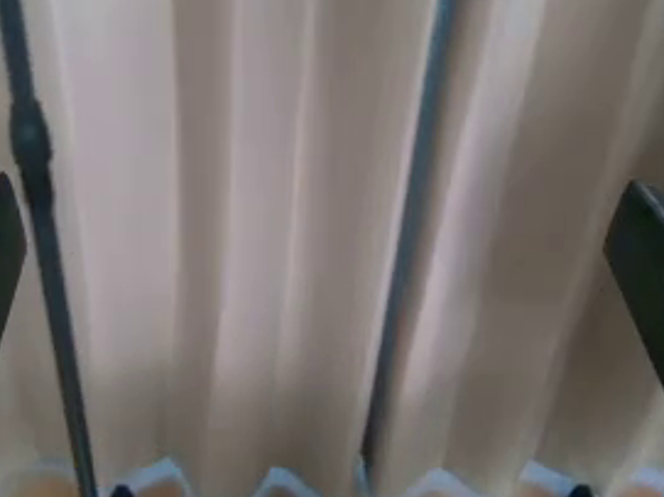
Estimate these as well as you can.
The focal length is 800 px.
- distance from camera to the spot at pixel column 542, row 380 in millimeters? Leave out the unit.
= 1139
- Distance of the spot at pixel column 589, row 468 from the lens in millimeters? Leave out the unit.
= 1351
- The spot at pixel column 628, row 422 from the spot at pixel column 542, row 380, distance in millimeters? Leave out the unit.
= 205
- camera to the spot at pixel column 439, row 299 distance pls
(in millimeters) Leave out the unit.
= 1043
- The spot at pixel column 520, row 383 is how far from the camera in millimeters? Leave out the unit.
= 1159
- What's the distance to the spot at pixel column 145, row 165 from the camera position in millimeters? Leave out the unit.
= 926
